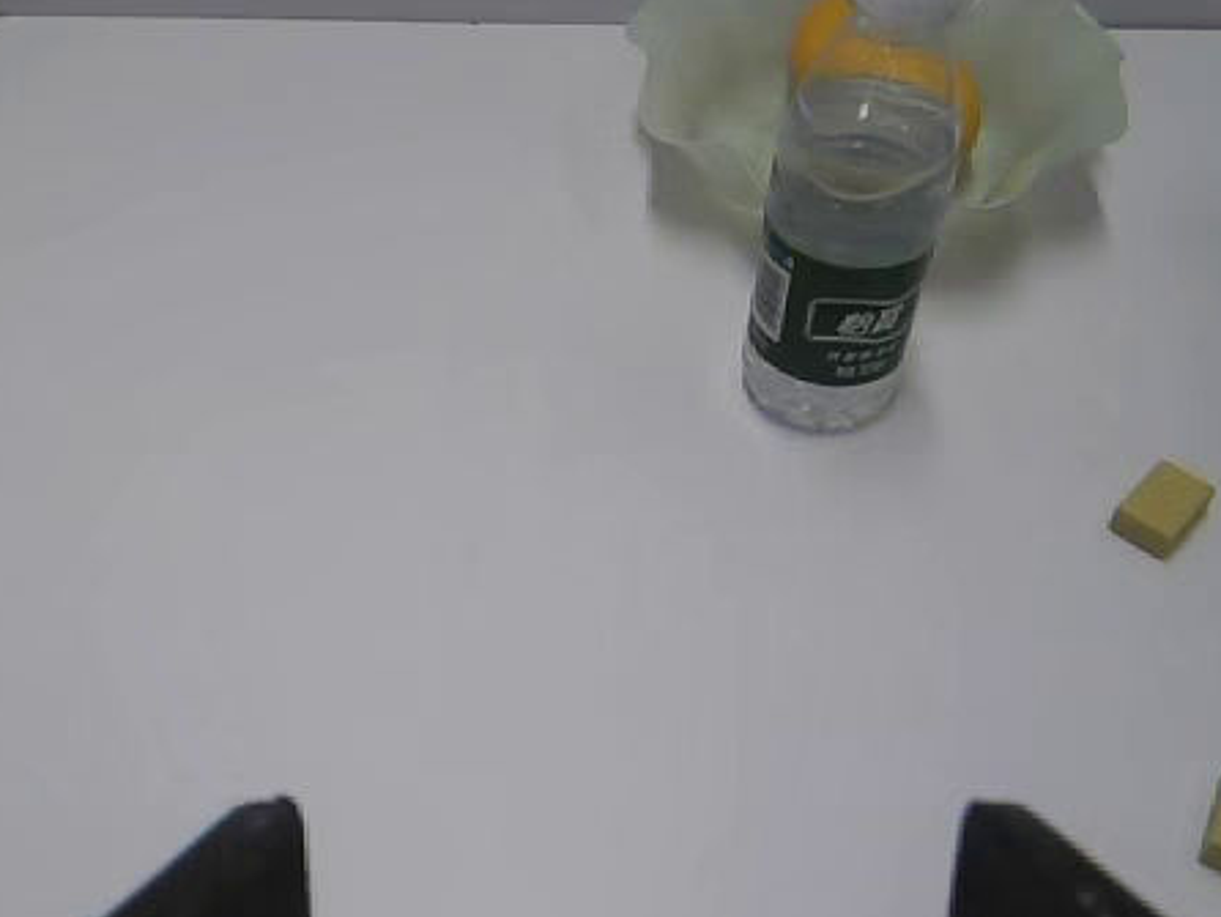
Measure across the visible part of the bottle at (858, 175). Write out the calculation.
True span ≈ 5.8 cm
Opposite edges: (775, 159), (952, 194)
Apparent span = √((952 - 775)² + (194 - 159)²) = 180 px
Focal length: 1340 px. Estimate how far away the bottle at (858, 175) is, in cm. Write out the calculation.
Distance = focal length × true span / apparent span = 1340 × 5.8 / 180 = 43.2 cm
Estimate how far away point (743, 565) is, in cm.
45.6
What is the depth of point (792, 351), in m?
0.474
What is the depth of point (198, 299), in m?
0.543
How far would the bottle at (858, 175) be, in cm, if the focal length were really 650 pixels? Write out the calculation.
Distance = focal length × true span / apparent span = 650 × 5.8 / 180 = 20.9 cm
